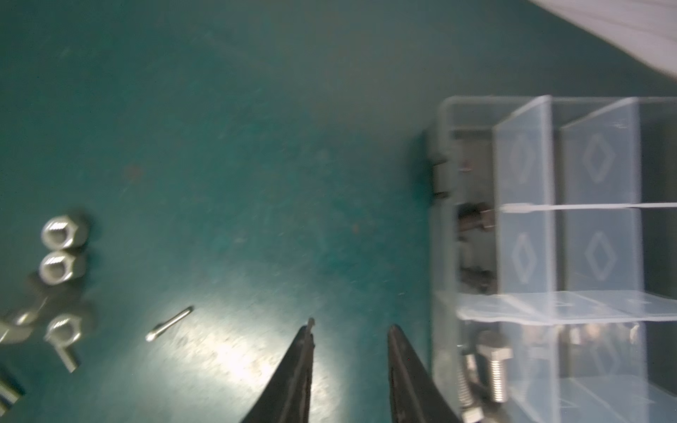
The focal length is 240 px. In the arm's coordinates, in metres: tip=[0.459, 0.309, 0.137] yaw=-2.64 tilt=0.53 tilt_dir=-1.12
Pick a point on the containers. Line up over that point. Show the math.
Containers: pixel (531, 219)
Where the gripper would land: (340, 273)
Offset right in the image: about 0.137 m
Offset up in the image: about 0.044 m
Image right, in the arm's axes = (cos(yaw), sin(yaw)) = (cos(-2.64), sin(-2.64)) = (-0.877, -0.481)
Image up, in the arm's axes = (-sin(yaw), cos(yaw)) = (0.481, -0.877)
Move = offset right * image right + offset up * image up = 0.137 * (-0.877, -0.481) + 0.044 * (0.481, -0.877) = (-0.099, -0.104) m
New position = tip + move = (0.459, 0.309) + (-0.099, -0.104) = (0.360, 0.205) m
Distance to move = sqrt((-0.099)^2 + (-0.104)^2) = 0.144 m
Lined up before the move (within 0.02 m)? 0.144 >= 0.02, so no
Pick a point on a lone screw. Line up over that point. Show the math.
Lone screw: pixel (169, 323)
Where the gripper would land: (340, 273)
Offset right in the image: about -0.147 m
Offset up in the image: about -0.038 m
Image right, in the arm's axes = (cos(yaw), sin(yaw)) = (cos(-2.64), sin(-2.64)) = (-0.877, -0.481)
Image up, in the arm's axes = (-sin(yaw), cos(yaw)) = (0.481, -0.877)
Move = offset right * image right + offset up * image up = -0.147 * (-0.877, -0.481) + (-0.038) * (0.481, -0.877) = (0.111, 0.104) m
New position = tip + move = (0.459, 0.309) + (0.111, 0.104) = (0.570, 0.413) m
Distance to move = sqrt(0.111^2 + 0.104^2) = 0.152 m
Lined up before the move (within 0.02 m)? 0.152 >= 0.02, so no
